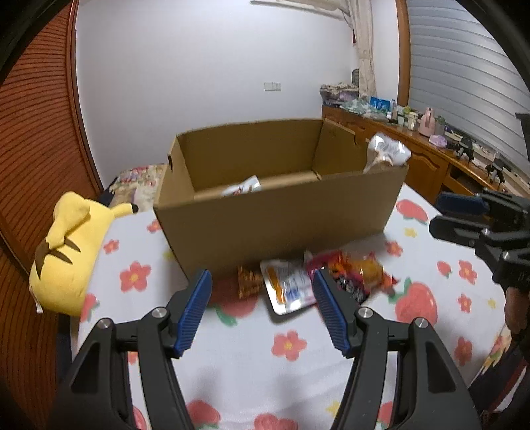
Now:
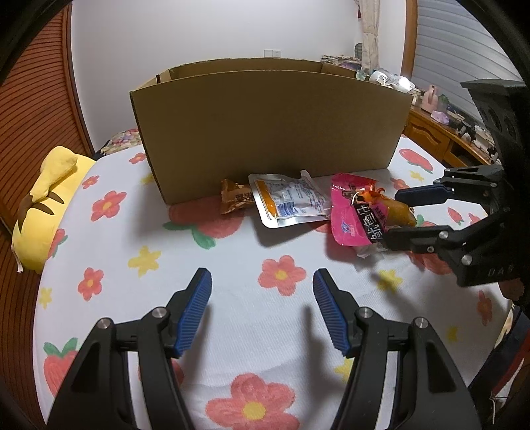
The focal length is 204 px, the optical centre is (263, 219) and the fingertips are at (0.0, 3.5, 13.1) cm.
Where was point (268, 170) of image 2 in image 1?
[276, 254]
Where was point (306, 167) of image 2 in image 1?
[309, 246]
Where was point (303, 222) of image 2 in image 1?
[305, 305]
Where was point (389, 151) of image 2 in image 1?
[384, 218]
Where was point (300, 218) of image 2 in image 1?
[303, 301]
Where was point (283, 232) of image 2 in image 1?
[289, 314]
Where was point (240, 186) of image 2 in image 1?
[254, 274]
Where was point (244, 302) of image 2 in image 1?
[260, 366]
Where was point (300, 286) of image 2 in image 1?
[303, 353]
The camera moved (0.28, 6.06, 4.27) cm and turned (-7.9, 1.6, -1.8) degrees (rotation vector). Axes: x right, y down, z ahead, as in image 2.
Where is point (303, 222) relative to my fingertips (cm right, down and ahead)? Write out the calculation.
Same point in image 1: (305, 305)
Lens distortion: too large to triangulate
Estimated depth ≈ 16.8 cm
Right of the camera = (x - centre x) * depth / focal length = (303 - 263) * 16.8 / 204 = 3.3 cm
Down from the camera = (y - centre y) * depth / focal length = (222 - 219) * 16.8 / 204 = 0.2 cm
From the fingertips = (right, down, depth) - fingertips = (3.3, 0.2, 16.8) - (0.0, 3.5, 13.1) = (3.3, -3.3, 3.7) cm
If I closed now, would that point be between the fingertips? no
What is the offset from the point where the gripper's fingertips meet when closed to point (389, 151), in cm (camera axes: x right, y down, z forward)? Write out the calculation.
Same point in image 1: (384, 218)
Lens distortion: too large to triangulate
Estimated depth ≈ 23.3 cm
Right of the camera ≈ 17.5 cm
Down from the camera ≈ -9.5 cm
From the fingertips = (right, down, depth) - fingertips = (17.5, -9.5, 23.3) - (0.0, 3.5, 13.1) = (17.5, -13.0, 10.2) cm
If I closed now, would that point be between the fingertips? no
